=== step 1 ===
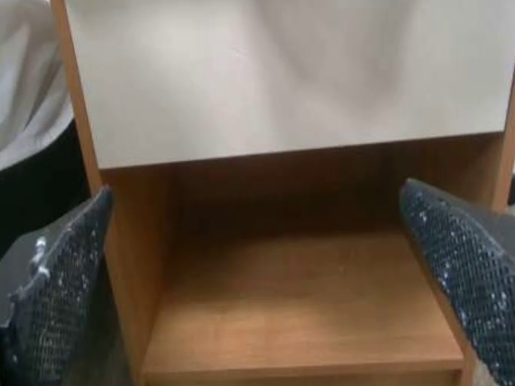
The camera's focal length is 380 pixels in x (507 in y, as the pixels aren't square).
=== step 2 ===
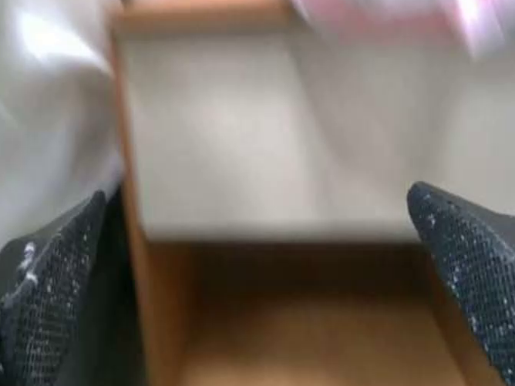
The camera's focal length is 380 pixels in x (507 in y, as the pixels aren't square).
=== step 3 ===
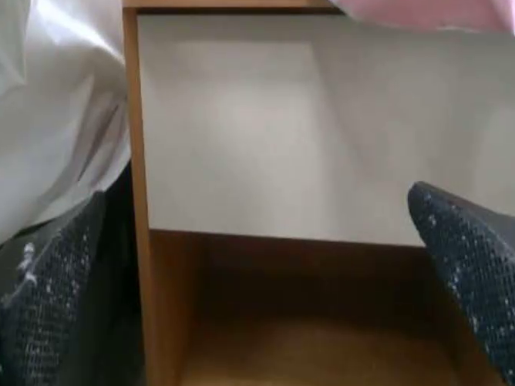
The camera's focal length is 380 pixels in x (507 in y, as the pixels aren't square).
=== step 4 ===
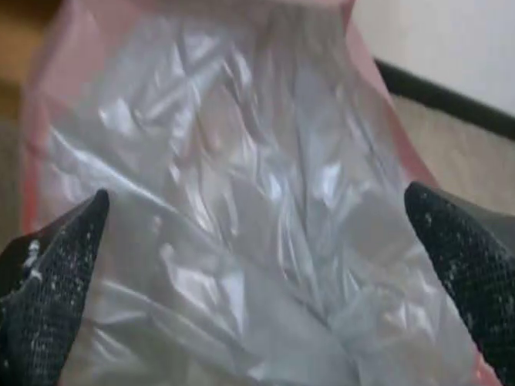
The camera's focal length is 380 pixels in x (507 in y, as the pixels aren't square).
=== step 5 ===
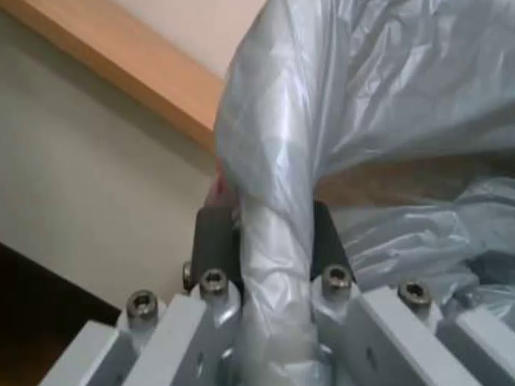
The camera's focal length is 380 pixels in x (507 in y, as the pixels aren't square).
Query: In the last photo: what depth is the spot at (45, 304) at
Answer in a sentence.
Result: It's 24.0 in away.
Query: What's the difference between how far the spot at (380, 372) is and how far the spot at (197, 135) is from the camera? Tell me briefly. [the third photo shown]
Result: Approximately 9.0 in.
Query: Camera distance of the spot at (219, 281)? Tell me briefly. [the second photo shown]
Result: Roughly 27.2 in.
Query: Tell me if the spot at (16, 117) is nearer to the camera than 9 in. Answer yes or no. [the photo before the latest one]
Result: no
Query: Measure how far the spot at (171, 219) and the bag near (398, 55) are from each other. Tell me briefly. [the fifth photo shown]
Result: 9.6 in
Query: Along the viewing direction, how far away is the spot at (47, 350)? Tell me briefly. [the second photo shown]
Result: About 3.3 in.
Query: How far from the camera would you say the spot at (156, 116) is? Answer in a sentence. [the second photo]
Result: That's 13.0 in.
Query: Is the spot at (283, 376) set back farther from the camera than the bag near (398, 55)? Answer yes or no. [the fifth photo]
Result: no
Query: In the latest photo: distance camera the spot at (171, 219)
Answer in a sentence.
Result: The spot at (171, 219) sits about 13.6 in away.
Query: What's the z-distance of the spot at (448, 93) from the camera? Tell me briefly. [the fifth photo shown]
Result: 6.4 in or so.
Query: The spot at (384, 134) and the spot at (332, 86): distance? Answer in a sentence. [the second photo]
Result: They're about 2.2 in apart.
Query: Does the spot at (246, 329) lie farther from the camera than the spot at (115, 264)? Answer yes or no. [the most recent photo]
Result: no
